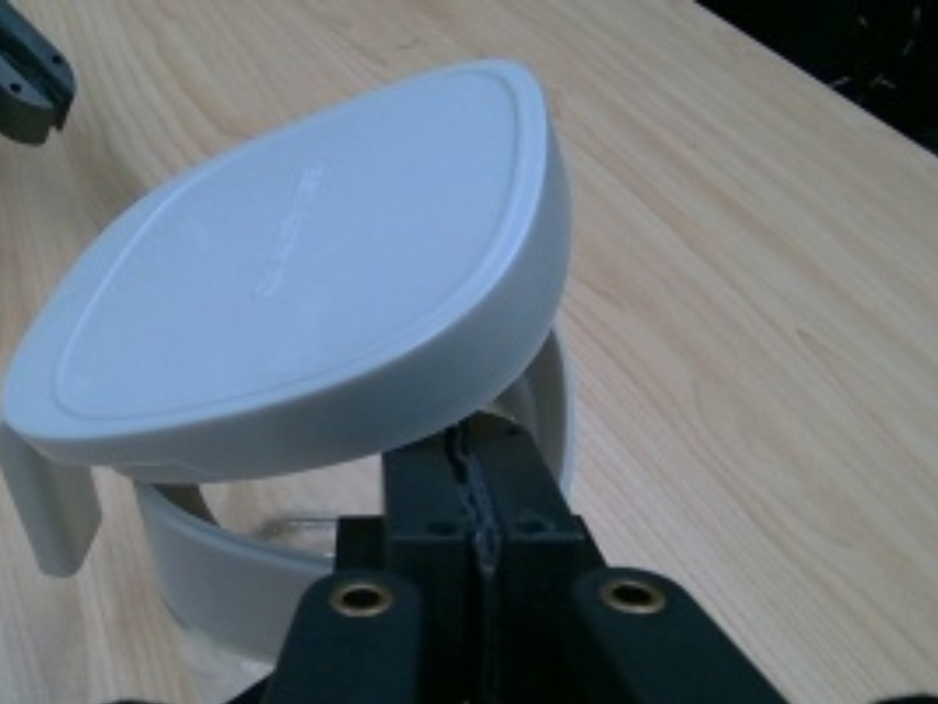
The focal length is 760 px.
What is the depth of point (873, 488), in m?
0.263
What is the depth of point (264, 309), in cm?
9.7
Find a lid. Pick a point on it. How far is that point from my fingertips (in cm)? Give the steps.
Where the fingertips would meet: pixel (444, 464), depth ≈ 11.2 cm
Lid: pixel (306, 306), depth ≈ 9.4 cm
Forward = object depth − fingertip depth = 9.4 − 11.2 = -1.8 cm
Right of the fingertips ≈ -1.8 cm
Down from the fingertips ≈ -2.0 cm
Total distance = √(forward² + right² + down²) = √((-1.8)² + (-1.8)² + (-2.0)²) = 3.2 cm
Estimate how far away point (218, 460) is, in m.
0.089
